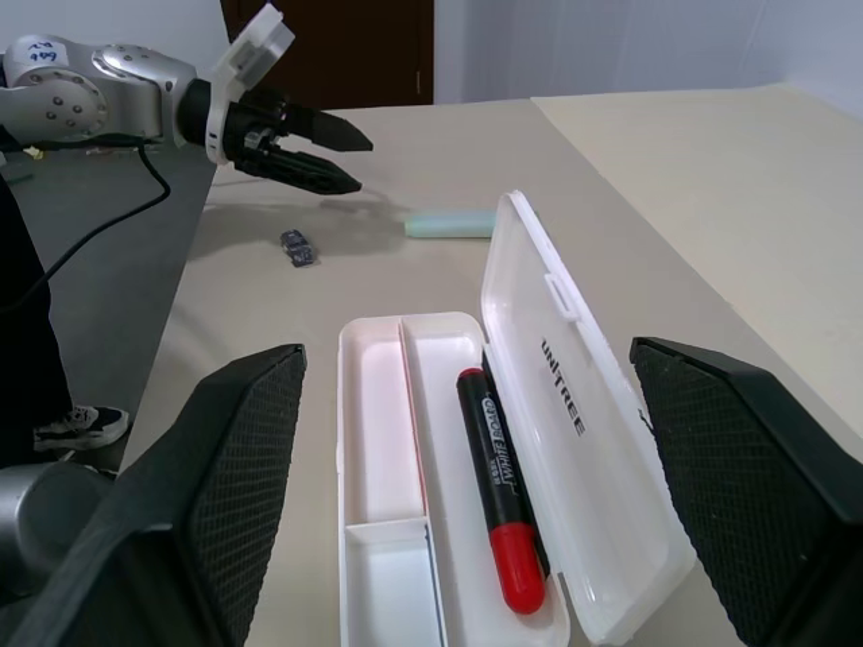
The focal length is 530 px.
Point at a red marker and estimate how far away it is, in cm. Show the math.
Position in the image: (510, 531)
Edges: (480, 495), (521, 486)
Apparent size = sqrt((521 - 480)**2 + (495 - 486)**2) = 42 px
Physical size ~ 1.9 cm
Distance = focal length * physical size / apparent size = 530 * 1.9 / 42 = 24.0 cm
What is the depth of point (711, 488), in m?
0.07
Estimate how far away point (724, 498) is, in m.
0.07
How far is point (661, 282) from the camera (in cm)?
38.2
